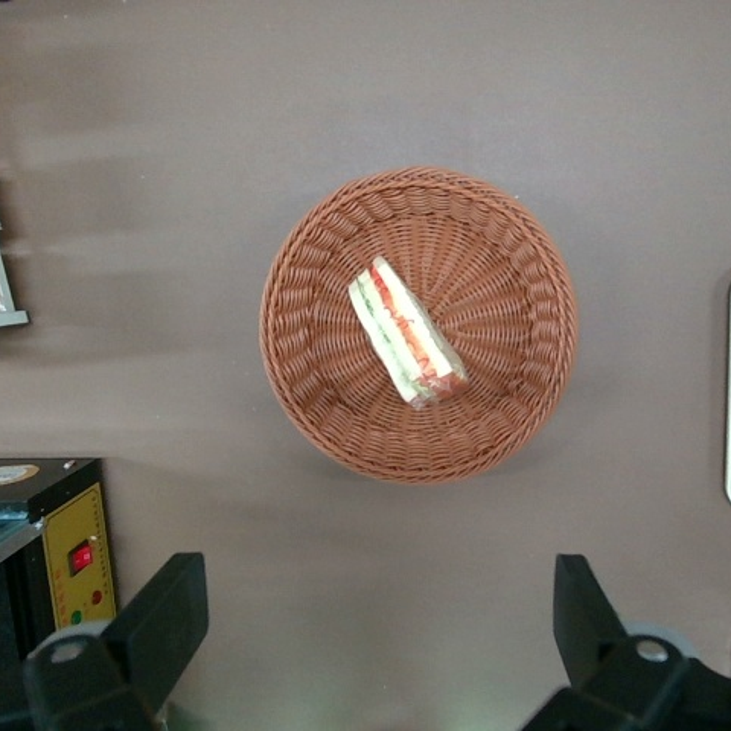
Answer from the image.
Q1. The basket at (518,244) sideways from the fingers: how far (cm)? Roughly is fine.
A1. right 10

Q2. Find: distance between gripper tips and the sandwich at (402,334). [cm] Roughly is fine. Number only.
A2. 35

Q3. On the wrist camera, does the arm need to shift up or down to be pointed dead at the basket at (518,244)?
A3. up

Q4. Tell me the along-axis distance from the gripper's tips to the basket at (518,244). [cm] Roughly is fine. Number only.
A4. 41

